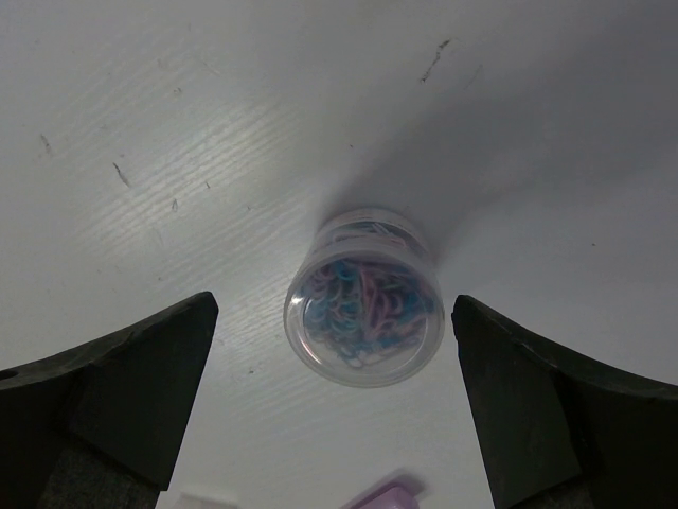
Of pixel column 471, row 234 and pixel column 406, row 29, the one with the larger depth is pixel column 471, row 234.
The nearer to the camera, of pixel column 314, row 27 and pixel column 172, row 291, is pixel column 314, row 27.
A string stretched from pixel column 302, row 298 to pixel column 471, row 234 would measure 8.6 centimeters.
